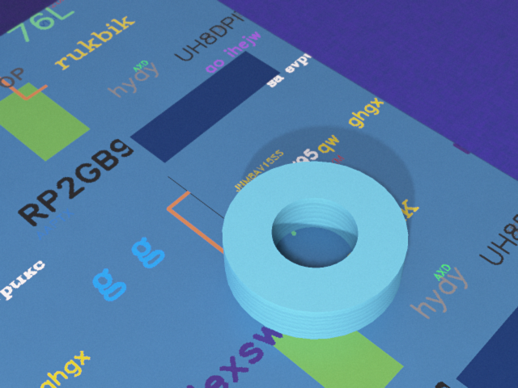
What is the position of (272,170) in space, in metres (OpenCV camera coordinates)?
(0.005, -0.009, 0.342)

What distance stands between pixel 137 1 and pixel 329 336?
209 mm

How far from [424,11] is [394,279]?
1.484m

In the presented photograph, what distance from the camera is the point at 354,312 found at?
1.007ft

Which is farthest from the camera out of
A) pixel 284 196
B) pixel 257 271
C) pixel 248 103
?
pixel 248 103

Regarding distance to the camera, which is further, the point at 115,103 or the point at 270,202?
the point at 115,103

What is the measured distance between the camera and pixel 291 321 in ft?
1.015

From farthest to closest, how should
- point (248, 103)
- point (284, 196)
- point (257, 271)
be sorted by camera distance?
point (248, 103), point (284, 196), point (257, 271)

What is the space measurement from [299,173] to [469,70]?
134.2cm

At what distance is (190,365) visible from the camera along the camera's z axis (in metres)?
0.311

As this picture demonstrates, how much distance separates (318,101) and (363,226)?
0.087 metres

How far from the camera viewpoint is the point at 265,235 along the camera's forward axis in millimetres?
322

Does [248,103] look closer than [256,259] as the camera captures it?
No

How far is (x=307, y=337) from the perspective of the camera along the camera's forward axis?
1.038 ft

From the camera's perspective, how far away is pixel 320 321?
30.7cm

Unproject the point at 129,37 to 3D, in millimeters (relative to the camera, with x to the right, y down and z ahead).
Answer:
(-62, -75, 420)

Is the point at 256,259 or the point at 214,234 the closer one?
the point at 256,259

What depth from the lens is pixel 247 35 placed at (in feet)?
1.374

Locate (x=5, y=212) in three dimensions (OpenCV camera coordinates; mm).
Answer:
(-103, 7, 356)

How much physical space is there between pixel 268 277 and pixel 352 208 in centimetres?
4.4

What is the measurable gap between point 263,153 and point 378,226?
0.071 metres

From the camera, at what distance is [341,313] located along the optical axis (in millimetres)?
304

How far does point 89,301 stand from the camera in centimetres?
32.8
